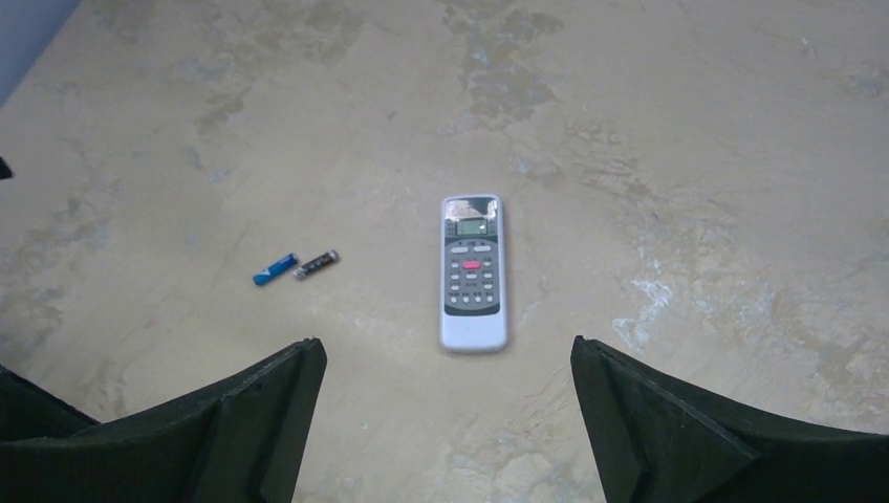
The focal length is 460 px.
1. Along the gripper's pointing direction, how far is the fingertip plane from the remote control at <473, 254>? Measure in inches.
about 7.1 in
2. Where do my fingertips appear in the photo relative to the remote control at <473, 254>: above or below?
below
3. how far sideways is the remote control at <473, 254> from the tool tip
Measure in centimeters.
right 1.9 cm
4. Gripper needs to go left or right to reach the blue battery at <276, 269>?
left
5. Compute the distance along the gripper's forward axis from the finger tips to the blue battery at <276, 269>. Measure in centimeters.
about 19.2 cm
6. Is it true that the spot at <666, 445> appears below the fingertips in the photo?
yes
